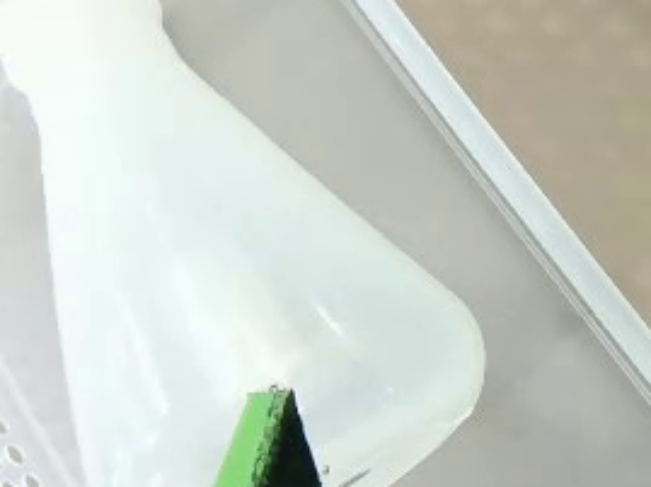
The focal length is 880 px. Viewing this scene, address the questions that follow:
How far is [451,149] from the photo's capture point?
254 millimetres

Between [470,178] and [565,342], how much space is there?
55 mm

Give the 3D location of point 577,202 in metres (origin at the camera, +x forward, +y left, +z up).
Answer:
(0.241, -0.071, 0.011)

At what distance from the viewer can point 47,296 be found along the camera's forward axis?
30.4 cm

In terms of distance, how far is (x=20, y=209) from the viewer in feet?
1.011

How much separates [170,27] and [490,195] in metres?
0.122

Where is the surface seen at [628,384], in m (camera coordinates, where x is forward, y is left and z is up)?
(0.236, -0.084, -0.041)

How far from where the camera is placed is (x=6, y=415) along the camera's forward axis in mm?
303

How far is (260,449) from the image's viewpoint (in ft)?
0.415

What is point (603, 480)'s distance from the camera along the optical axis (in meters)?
0.240

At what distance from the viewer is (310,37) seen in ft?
0.883

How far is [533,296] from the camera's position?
246 millimetres

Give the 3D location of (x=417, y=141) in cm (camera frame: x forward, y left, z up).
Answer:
(25.7, -2.7, 3.0)

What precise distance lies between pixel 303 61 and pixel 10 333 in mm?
146

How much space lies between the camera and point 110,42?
25.6cm
